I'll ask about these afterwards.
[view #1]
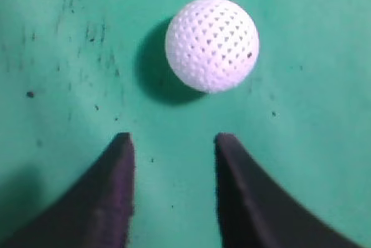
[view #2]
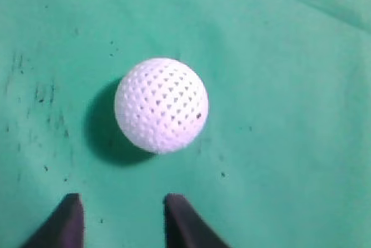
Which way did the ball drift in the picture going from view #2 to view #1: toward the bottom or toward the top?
toward the top
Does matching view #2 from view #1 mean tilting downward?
no
